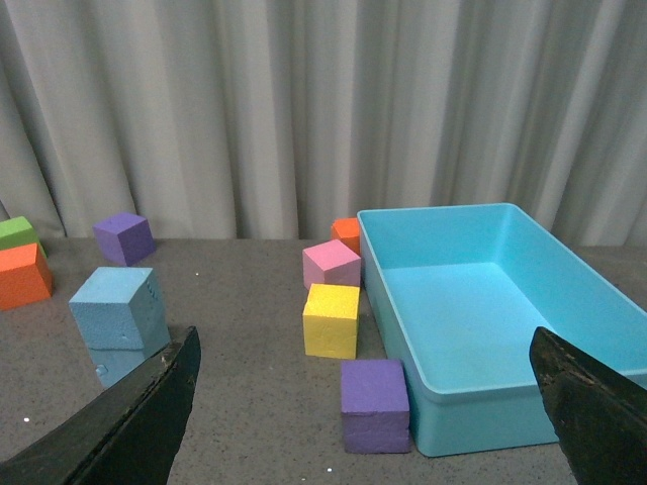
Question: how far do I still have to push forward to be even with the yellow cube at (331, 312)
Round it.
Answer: I'd say 0.27 m.

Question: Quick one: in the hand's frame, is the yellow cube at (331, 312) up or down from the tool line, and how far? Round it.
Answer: You'd move 0.21 m down.

